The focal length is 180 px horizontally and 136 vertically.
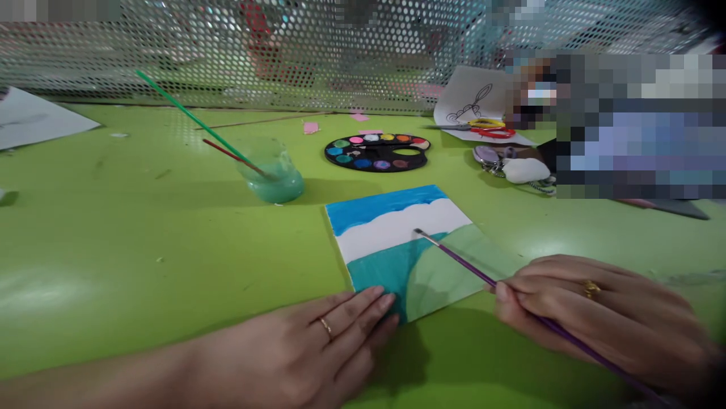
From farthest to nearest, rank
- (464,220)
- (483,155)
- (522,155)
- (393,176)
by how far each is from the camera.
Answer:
(522,155)
(483,155)
(393,176)
(464,220)

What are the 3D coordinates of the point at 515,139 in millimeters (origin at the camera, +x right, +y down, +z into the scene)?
(344, -198, 414)

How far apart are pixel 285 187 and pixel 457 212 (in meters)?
0.241

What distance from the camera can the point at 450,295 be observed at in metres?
0.176

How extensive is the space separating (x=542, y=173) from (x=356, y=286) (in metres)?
0.382

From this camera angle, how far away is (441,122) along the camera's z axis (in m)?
0.448

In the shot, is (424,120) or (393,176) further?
(424,120)

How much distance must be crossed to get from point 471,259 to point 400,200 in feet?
0.418

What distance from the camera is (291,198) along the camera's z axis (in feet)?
0.811

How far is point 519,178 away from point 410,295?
0.298 meters

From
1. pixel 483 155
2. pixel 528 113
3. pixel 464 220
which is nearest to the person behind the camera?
pixel 464 220

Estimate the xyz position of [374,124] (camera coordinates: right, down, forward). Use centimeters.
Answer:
(1.2, -24.8, 41.8)

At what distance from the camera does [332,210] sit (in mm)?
236

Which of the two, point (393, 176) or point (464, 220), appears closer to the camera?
point (464, 220)

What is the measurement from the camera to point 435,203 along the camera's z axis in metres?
0.259

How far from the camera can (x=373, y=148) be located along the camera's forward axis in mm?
344

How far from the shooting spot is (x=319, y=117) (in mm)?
418

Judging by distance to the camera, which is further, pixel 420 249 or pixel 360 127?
pixel 360 127

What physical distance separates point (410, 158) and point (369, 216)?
0.596 feet

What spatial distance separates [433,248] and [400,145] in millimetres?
272

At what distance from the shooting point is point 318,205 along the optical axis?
0.246 m

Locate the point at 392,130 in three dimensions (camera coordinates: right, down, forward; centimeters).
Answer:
(5.3, -22.1, 40.6)

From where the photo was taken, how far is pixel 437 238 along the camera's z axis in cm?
21.8
